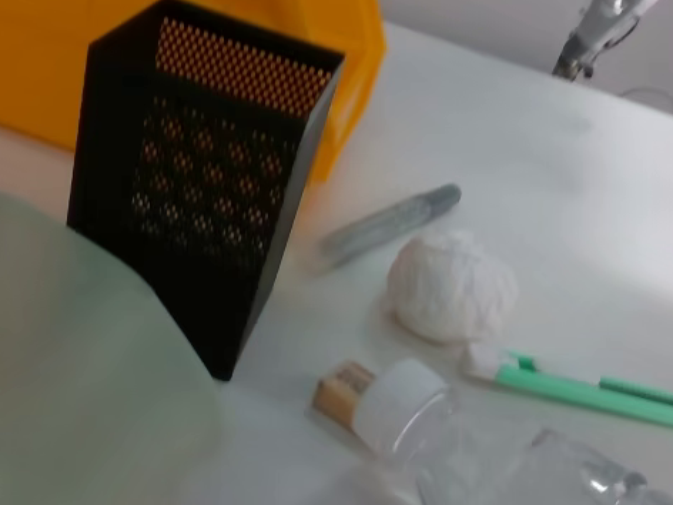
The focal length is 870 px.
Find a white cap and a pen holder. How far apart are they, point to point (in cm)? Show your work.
White cap: pixel (387, 411), depth: about 27.1 cm
Pen holder: pixel (206, 104), depth: about 26.6 cm
Gap in the image plane: about 11.0 cm
Depth gap = 27.1 - 26.6 = 0.5 cm
Total distance = sqrt(gap in the image plane^2 + depth gap^2) = sqrt(11.0^2 + 0.5^2) = 11.0 cm
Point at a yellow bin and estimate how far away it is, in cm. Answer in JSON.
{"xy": [9, 26], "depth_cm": 40.1}
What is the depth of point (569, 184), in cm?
53.5
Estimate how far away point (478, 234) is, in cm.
45.7
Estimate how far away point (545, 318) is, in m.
0.40
